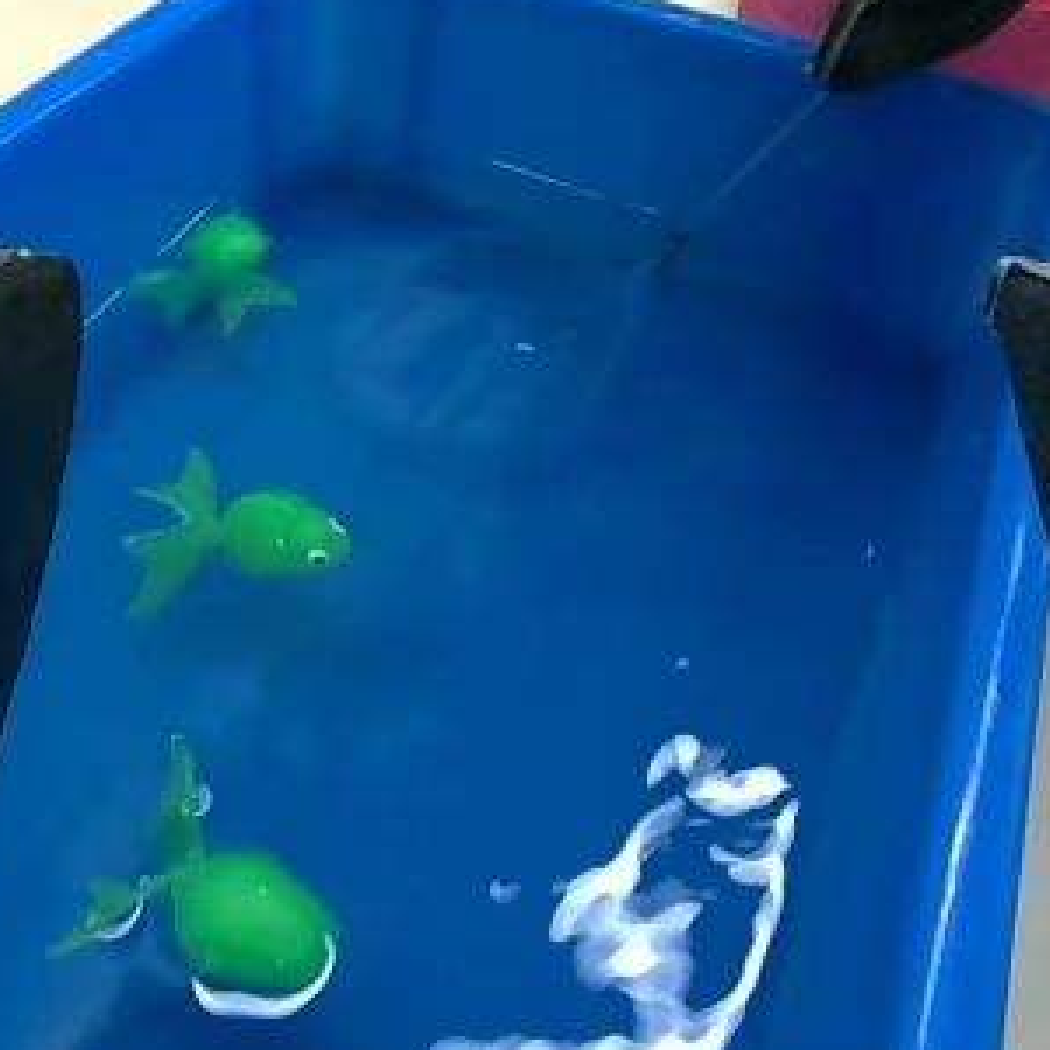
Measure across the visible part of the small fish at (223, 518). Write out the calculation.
Physical size ≈ 3.5 cm
Opposite edges: (123, 545), (302, 497)
Size in pixels = √((302 − 123)² + (545 − 497)²) = 185 px
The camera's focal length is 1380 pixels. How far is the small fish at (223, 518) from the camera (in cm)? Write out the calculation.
Distance = focal length × physical size / size in pixels = 1380 × 3.5 / 185 = 26.1 cm
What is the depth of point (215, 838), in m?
0.21
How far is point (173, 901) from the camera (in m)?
0.20
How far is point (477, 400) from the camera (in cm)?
30.4
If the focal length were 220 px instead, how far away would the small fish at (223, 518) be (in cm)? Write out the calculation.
Distance = focal length × physical size / size in pixels = 220 × 3.5 / 185 = 4.2 cm
